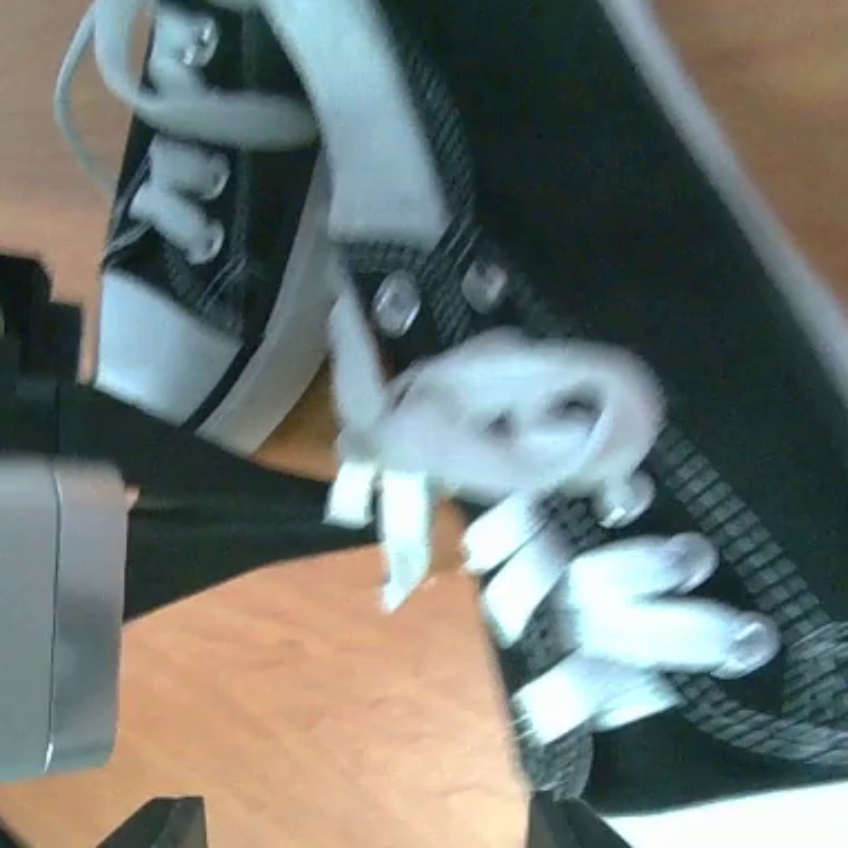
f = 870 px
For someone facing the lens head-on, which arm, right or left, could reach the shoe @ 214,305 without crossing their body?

Right

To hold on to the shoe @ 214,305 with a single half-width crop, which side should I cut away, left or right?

Right

